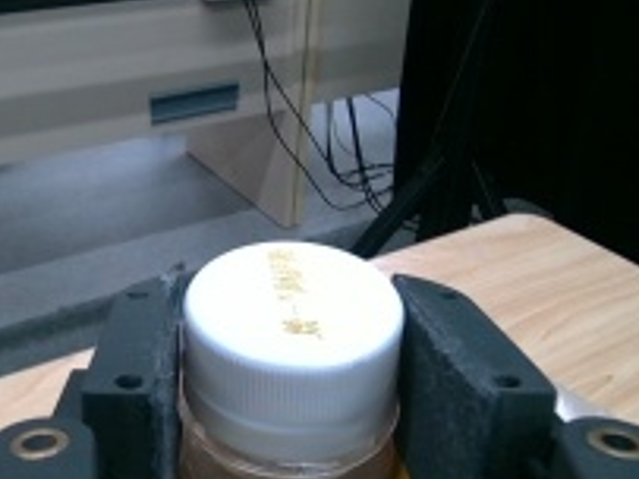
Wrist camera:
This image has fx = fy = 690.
Query: Estimate depth: the bottle at (288, 436). A rough figure will do.
Result: ~8 centimeters
Query: Estimate depth: the point at (199, 206). A rough figure will do.
Result: ~186 centimeters
Query: Estimate depth: the point at (439, 206). A rough figure will do.
Result: ~157 centimeters
Query: Estimate depth: the point at (322, 86). A rough figure will do.
Result: ~167 centimeters
Query: Estimate depth: the point at (23, 269). A rough figure will do.
Result: ~153 centimeters
Query: Estimate depth: the point at (206, 102). A rough figure will do.
Result: ~149 centimeters
Query: Say the depth of the point at (177, 105). A rough figure will do.
Result: ~146 centimeters
